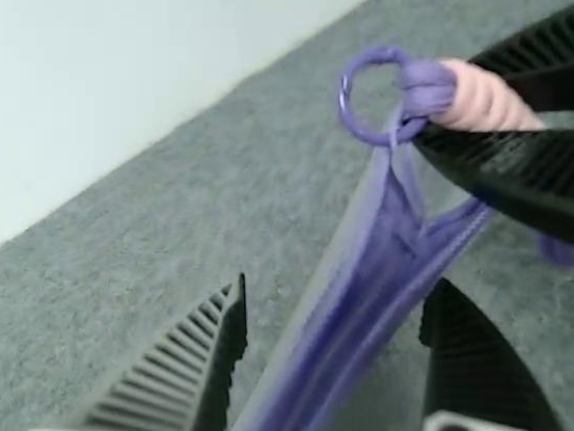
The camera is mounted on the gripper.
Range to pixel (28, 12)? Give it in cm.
38.3 centimeters from the camera.

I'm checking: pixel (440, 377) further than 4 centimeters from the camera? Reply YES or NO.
YES

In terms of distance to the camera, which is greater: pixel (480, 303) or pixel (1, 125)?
I think pixel (1, 125).

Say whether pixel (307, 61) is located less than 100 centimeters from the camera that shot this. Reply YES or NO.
YES

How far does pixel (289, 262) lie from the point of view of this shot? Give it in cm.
37.6 centimeters from the camera.

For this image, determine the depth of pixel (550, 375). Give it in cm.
Somewhere near 28.3 centimeters.

